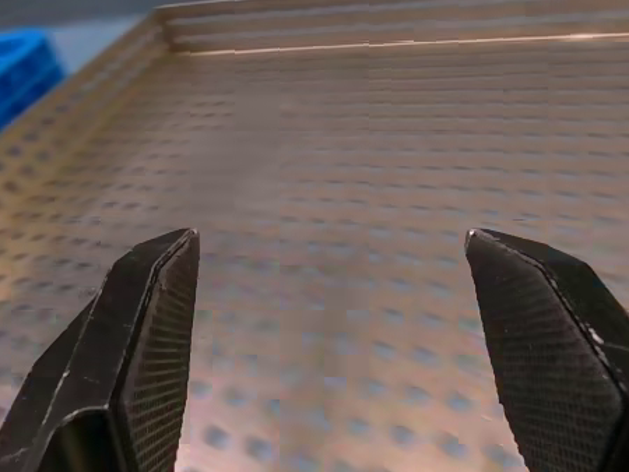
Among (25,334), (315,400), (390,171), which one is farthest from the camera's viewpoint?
(390,171)

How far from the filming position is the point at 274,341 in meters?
0.22

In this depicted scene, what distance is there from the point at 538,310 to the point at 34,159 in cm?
31.0

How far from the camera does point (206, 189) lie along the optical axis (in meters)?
0.30

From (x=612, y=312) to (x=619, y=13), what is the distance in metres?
0.33

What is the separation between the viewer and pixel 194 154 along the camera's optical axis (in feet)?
1.08

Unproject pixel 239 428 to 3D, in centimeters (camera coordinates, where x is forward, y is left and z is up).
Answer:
(19.1, 2.6, -6.6)

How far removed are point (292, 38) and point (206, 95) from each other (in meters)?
0.08

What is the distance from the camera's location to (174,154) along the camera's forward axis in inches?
13.12

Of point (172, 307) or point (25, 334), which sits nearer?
point (172, 307)

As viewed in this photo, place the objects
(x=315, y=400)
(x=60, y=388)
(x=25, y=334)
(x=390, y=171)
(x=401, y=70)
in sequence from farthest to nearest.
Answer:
(x=401, y=70) → (x=390, y=171) → (x=25, y=334) → (x=315, y=400) → (x=60, y=388)

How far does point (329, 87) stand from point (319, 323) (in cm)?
19.6

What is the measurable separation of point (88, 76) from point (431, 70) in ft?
0.74

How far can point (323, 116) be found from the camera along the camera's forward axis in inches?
13.27

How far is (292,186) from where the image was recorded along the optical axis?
0.948ft

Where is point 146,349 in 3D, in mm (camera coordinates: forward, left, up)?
(68, 21, -14)

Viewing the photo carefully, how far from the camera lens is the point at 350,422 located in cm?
18.7

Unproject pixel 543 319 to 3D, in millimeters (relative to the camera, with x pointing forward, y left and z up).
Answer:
(79, -31, -11)

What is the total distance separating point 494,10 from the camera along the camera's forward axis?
353 millimetres

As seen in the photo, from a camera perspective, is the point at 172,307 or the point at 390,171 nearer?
the point at 172,307

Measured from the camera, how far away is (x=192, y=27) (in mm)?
429

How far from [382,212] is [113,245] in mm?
136
